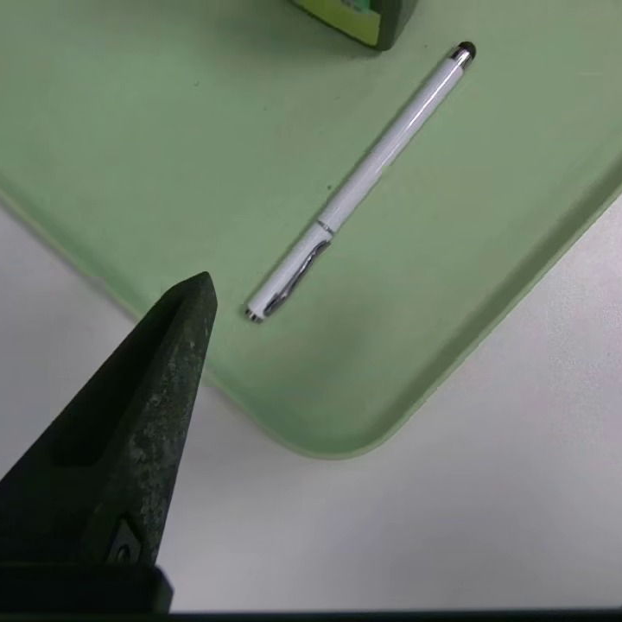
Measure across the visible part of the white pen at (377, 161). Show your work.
Actual size ~ 14.1 cm
Edge pixels: (252, 320), (472, 43)
Size in pixels = sqrt((472 - 252)**2 + (320 - 43)**2) = 354 px
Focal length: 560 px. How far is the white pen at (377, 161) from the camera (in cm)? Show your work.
Distance from the camera = focal length * actual size / size in pixels = 560 * 14.1 / 354 = 22.3 cm
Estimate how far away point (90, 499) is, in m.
0.07
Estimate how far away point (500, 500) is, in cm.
24.6
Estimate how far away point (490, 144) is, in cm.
22.8
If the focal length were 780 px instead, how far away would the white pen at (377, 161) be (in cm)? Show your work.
Distance from the camera = focal length * actual size / size in pixels = 780 * 14.1 / 354 = 31.1 cm
